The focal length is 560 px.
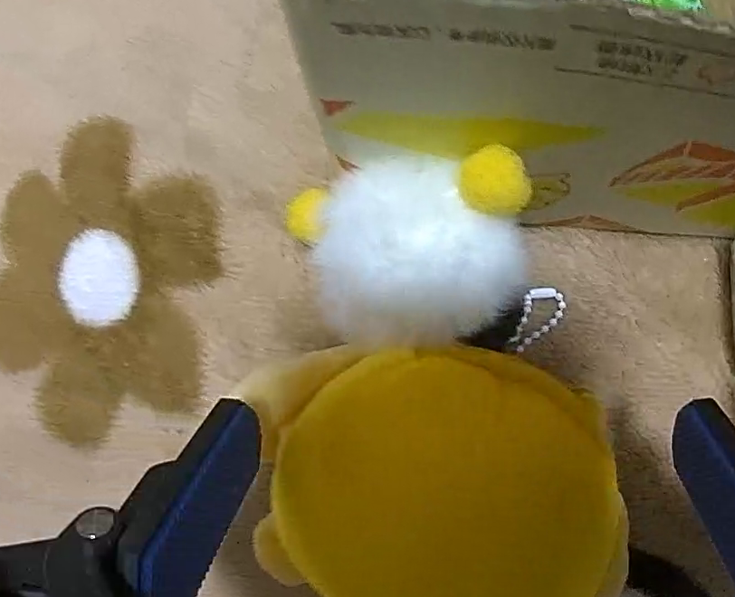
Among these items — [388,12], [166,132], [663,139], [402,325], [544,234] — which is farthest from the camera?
[166,132]

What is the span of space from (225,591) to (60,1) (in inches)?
10.21

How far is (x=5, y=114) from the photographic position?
8.01 inches

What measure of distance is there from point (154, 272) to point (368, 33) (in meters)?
0.126

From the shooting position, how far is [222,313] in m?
0.174

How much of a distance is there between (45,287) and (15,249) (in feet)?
0.082

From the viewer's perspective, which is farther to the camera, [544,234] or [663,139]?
[544,234]

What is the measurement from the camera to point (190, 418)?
0.553 feet

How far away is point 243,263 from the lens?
0.577 feet

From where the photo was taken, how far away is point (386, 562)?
0.362ft

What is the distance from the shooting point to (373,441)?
4.63 inches

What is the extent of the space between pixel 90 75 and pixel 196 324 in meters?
0.119

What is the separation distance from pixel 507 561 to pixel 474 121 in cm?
9.5

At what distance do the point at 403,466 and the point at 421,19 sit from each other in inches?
3.43

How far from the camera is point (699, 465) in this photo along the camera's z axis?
8.9 centimetres

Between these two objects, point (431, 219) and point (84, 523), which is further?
point (431, 219)

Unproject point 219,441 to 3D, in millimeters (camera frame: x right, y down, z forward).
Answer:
(-28, 27, 100)

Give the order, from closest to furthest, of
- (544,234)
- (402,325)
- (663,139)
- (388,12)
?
1. (388,12)
2. (663,139)
3. (402,325)
4. (544,234)

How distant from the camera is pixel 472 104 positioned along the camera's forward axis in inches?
3.98

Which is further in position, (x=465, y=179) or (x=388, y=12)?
(x=465, y=179)

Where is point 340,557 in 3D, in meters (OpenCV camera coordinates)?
(-0.008, 0.055, 0.111)

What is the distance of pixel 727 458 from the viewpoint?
0.080m

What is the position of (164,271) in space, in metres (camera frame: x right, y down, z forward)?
(-0.069, -0.008, 0.180)
